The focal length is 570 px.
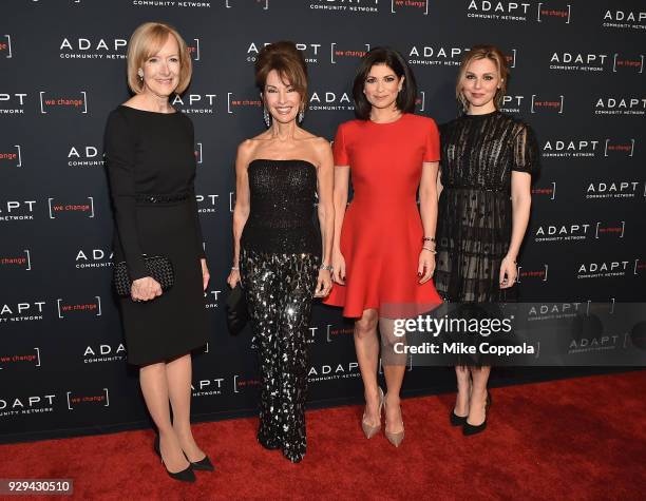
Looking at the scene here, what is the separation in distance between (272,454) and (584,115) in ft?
9.12

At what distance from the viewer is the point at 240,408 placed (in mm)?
3455

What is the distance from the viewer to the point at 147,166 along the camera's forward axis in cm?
240

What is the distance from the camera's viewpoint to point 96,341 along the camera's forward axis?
3.14m

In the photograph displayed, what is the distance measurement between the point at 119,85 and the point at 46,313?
126 centimetres

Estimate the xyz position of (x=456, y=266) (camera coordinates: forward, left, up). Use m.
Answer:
(2.98, -0.70, -0.08)

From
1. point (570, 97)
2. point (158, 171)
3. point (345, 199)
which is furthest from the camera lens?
point (570, 97)

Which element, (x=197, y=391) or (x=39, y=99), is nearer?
(x=39, y=99)

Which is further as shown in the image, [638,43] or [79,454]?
[638,43]

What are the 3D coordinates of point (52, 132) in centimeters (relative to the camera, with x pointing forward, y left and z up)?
(284, 135, 59)

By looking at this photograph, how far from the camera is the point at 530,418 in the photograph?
11.1 feet

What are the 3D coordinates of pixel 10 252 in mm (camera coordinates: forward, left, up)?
(2920, 1604, -11)

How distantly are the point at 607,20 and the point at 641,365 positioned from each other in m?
2.36

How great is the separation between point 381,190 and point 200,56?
1.16 metres

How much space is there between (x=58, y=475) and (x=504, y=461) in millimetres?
2251

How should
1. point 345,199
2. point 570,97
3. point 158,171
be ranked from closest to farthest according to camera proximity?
point 158,171 < point 345,199 < point 570,97

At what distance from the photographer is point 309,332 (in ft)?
9.71

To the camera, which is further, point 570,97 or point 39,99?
point 570,97

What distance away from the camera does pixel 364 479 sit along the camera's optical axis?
2.78 metres

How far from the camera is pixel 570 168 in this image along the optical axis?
3.64 m

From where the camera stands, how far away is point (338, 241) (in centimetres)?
292

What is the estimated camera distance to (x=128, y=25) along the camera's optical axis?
2.81m

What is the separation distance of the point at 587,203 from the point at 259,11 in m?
2.39
